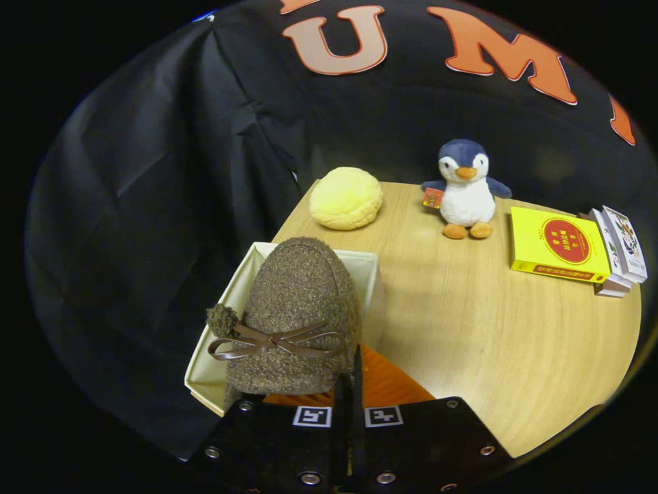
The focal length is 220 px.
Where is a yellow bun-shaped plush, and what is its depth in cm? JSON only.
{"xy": [345, 197], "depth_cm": 44.4}
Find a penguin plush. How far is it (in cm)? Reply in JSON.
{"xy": [467, 189], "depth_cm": 37.8}
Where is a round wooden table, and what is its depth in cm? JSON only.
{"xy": [488, 343], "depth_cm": 30.2}
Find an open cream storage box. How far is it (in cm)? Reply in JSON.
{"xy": [371, 267], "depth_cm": 26.0}
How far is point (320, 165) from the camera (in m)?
0.86
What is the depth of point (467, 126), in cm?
44.6
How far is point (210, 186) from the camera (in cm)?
74.3
